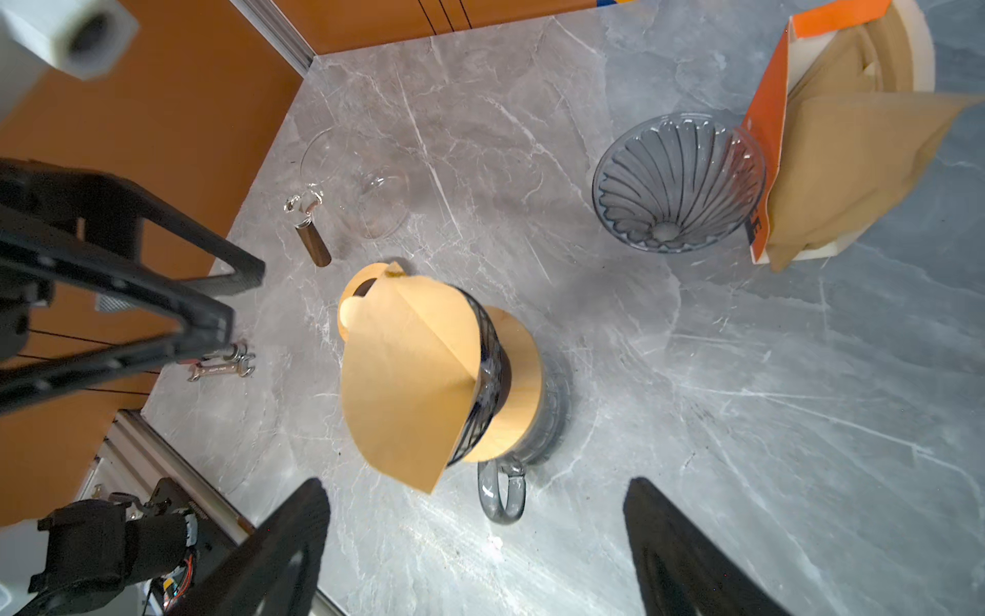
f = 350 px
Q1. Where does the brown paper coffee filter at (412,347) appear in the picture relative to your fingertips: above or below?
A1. The brown paper coffee filter at (412,347) appears above the fingertips in the picture.

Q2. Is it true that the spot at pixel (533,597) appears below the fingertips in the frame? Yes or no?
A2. Yes.

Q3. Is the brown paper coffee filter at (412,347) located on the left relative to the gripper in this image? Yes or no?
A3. Yes

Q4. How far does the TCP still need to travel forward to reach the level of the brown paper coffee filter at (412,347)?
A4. For the fingertips to be even with the brown paper coffee filter at (412,347), the arm must advance 4.3 in.

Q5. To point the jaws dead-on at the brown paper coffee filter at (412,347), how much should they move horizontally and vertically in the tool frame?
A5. To center the brown paper coffee filter at (412,347) on the tool axis, the gripper moves 1.5 in left and 1.2 in down.

